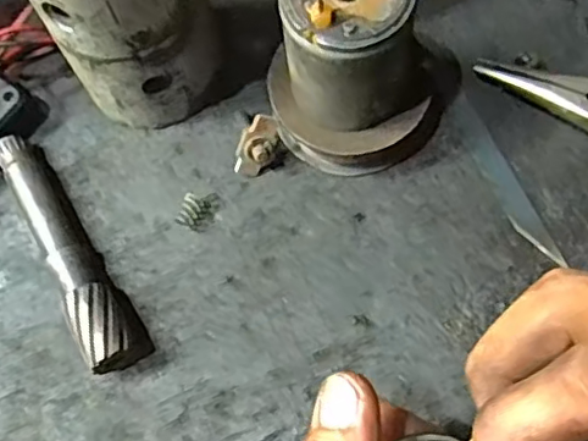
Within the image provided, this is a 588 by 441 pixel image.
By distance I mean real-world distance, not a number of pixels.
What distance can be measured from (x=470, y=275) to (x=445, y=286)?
1.2cm

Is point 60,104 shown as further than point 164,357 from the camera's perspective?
Yes

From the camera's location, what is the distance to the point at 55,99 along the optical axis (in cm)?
35.5

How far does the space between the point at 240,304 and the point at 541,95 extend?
0.166 meters

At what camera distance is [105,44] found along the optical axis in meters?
0.285

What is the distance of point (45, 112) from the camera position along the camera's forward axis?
1.153 feet

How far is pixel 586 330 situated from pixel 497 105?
0.576ft

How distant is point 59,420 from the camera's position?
297 mm

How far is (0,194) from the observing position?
33.8 centimetres

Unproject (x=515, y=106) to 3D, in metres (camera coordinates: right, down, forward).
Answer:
(0.106, -0.053, 0.333)

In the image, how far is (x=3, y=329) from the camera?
314 mm

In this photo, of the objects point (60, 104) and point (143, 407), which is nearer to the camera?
point (143, 407)

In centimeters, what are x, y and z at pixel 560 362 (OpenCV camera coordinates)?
(6.7, 3.5, 16.8)

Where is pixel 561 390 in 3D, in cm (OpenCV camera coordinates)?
(6.4, 4.1, 16.1)

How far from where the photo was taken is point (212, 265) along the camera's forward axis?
0.316 metres

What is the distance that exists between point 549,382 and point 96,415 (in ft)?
0.659

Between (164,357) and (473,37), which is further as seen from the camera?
(473,37)

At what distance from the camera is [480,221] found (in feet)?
1.027

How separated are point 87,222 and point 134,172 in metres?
0.032

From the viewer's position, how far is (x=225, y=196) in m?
0.328

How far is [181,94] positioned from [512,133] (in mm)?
154
